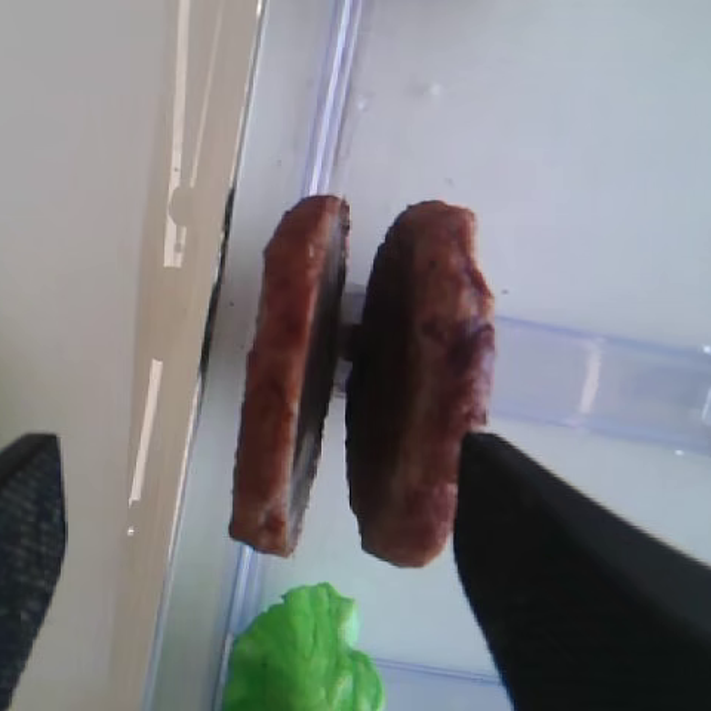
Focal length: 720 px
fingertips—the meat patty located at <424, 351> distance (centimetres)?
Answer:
4.6
